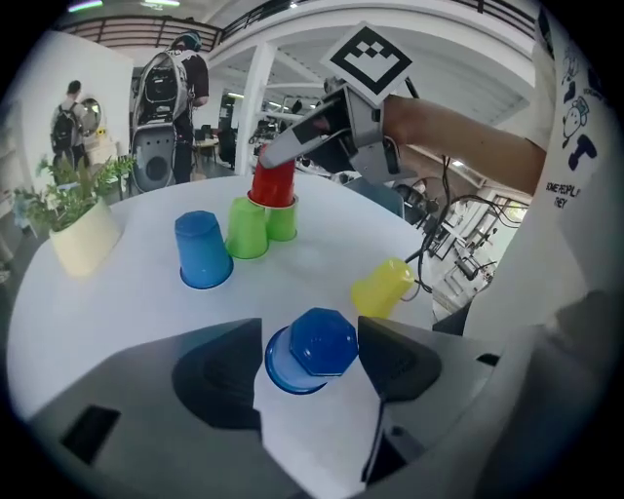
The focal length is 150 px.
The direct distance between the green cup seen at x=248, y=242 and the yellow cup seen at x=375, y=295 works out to 19cm.
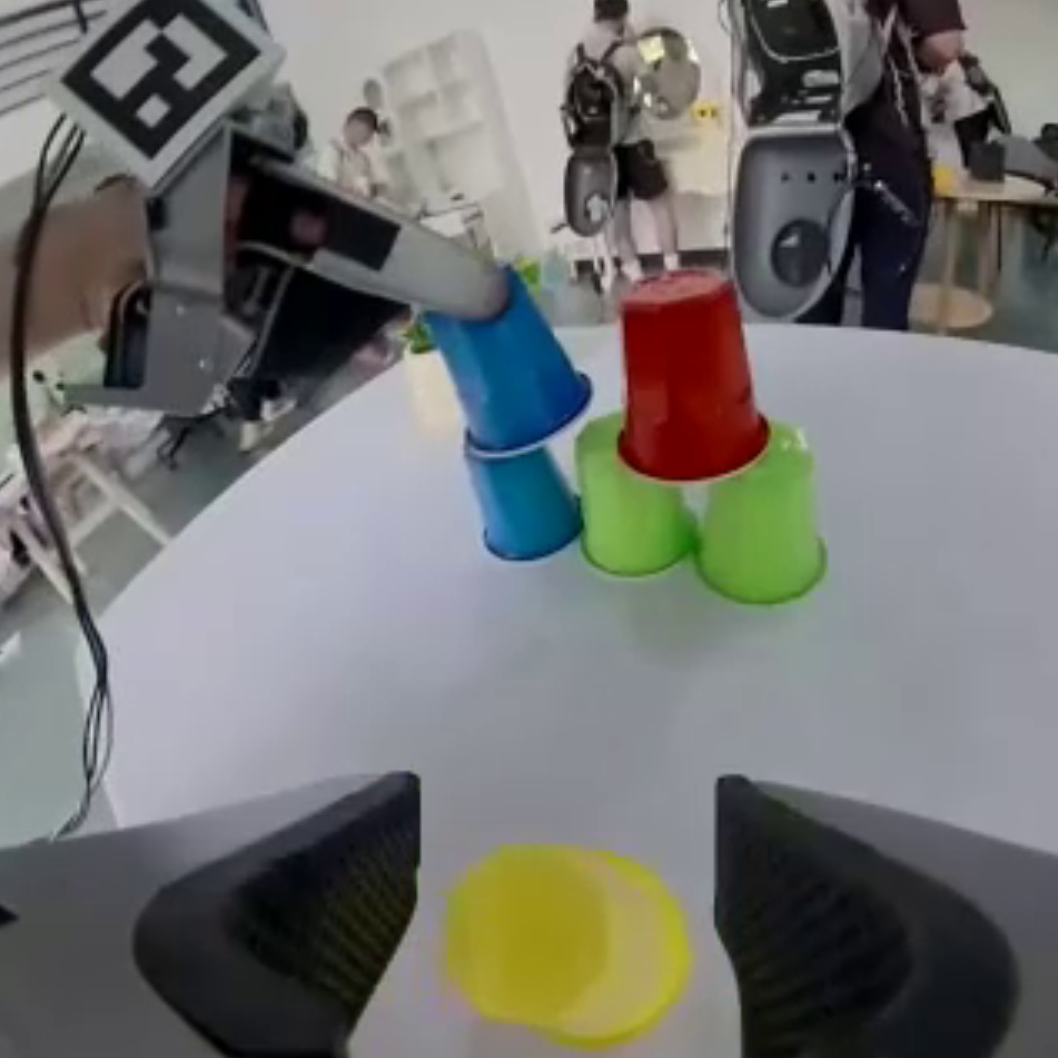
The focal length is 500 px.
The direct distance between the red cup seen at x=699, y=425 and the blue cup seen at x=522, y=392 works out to 8cm.
